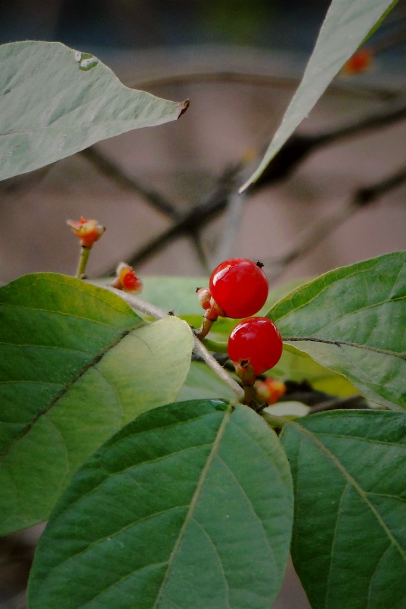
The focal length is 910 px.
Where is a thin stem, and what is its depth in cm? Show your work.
Position in the image: (198, 344)
Endpoints: (96, 283), (243, 392)
Span in pixels = sqrt((243 - 96)**2 + (392 - 283)**2) = 183 px
True span ~ 2.1 cm
Distance from the camera = focal length * true span / span in pixels = 910 * 2.1 / 183 = 10.4 cm
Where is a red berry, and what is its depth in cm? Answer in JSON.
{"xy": [239, 287], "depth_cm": 11.0}
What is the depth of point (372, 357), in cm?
10.6
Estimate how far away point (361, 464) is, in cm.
9.8
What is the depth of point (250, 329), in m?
0.105
